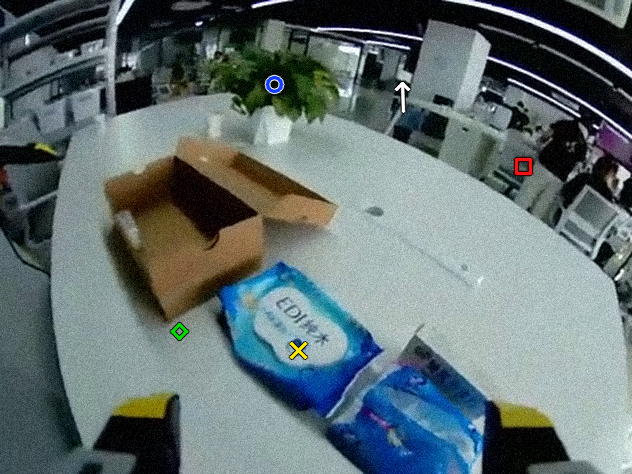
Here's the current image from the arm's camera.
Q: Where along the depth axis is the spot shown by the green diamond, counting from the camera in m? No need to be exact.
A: 0.29 m
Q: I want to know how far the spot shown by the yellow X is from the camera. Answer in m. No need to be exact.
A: 0.26 m
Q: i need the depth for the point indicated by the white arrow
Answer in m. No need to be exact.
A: 5.18 m
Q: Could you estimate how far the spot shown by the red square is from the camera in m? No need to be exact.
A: 2.27 m
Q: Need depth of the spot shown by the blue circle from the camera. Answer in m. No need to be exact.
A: 0.68 m
